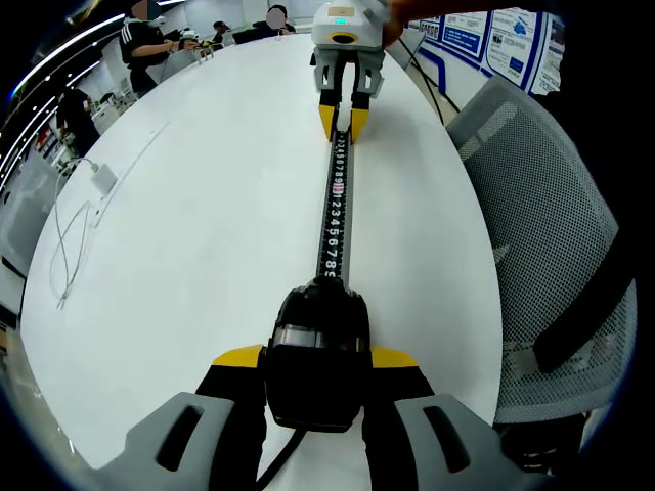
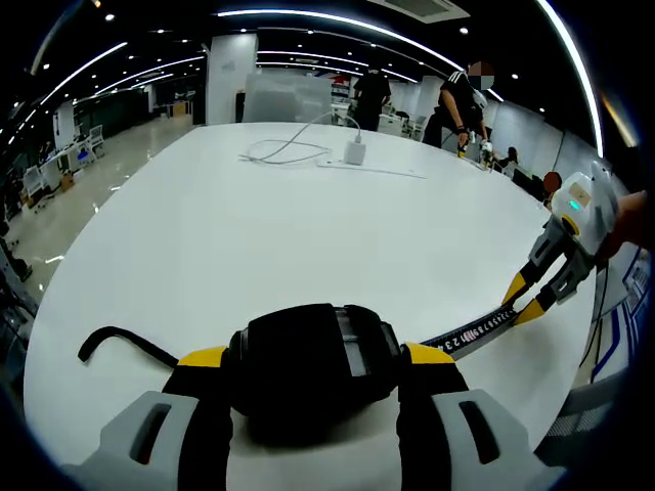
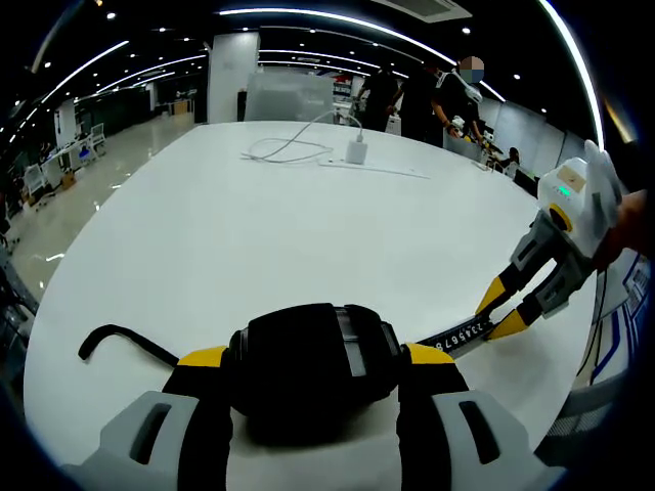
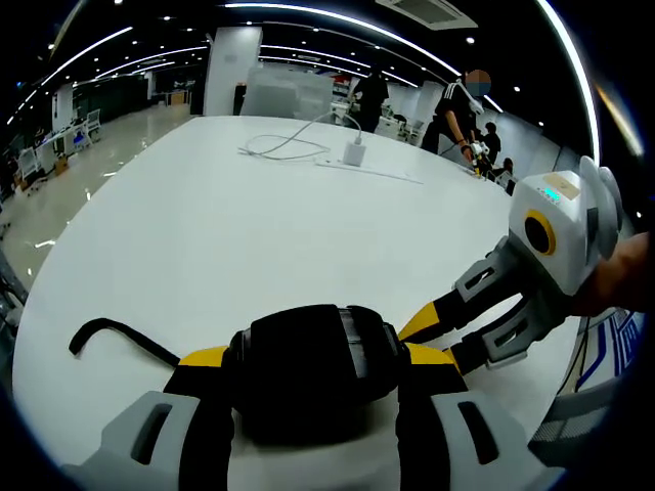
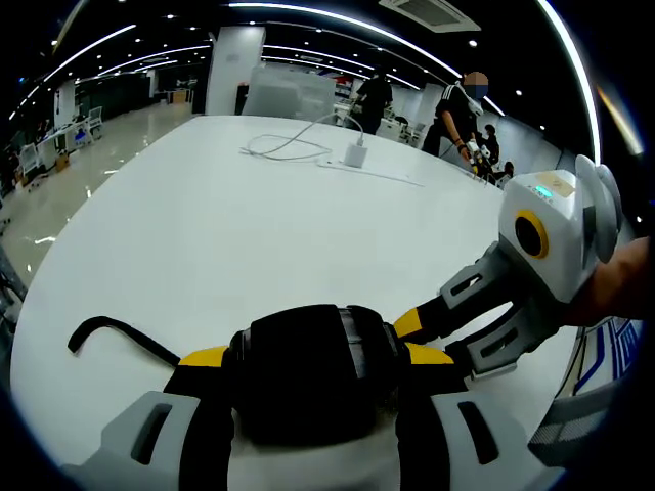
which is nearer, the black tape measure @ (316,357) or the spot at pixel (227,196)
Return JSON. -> {"result": "black tape measure @ (316,357)"}
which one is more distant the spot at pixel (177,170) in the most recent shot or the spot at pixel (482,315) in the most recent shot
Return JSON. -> {"result": "spot at pixel (177,170) in the most recent shot"}
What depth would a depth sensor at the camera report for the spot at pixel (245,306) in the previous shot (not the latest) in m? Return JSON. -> {"result_m": 0.166}
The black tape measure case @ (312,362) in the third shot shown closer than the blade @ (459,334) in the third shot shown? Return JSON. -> {"result": true}
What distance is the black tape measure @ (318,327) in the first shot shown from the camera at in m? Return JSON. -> {"result_m": 0.080}
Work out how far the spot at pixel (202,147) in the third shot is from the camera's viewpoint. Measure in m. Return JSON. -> {"result_m": 0.484}
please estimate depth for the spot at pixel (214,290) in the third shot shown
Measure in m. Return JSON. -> {"result_m": 0.174}
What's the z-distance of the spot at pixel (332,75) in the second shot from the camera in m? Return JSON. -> {"result_m": 4.412}
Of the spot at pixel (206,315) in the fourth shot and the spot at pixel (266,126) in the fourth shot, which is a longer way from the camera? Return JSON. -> {"result": "spot at pixel (266,126) in the fourth shot"}
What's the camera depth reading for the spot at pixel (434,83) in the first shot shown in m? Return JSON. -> {"result_m": 2.086}
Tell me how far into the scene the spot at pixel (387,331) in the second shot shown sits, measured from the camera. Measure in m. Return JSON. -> {"result_m": 0.084}
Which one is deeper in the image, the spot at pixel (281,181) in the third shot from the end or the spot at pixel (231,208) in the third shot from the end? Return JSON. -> {"result": "spot at pixel (281,181) in the third shot from the end"}
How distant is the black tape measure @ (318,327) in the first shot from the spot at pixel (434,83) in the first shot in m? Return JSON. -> {"result_m": 3.530}
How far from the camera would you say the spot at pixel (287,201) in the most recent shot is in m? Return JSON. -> {"result_m": 0.299}
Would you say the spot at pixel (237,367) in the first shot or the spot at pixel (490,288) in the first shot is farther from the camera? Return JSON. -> {"result": "spot at pixel (490,288) in the first shot"}
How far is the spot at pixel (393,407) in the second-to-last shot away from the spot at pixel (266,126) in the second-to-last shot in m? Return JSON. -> {"result_m": 0.827}
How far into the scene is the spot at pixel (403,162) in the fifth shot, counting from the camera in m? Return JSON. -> {"result_m": 0.671}
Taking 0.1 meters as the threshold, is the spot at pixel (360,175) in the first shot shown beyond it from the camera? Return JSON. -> {"result": true}
